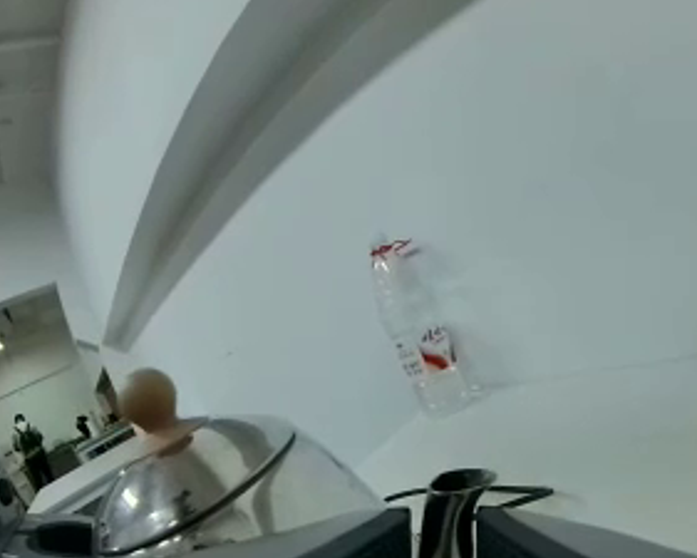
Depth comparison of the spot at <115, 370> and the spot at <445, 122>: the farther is the spot at <115, 370>.
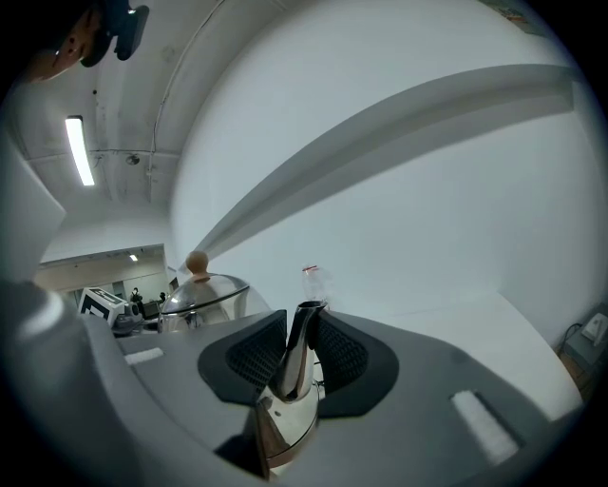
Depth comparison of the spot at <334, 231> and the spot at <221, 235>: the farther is the spot at <221, 235>.
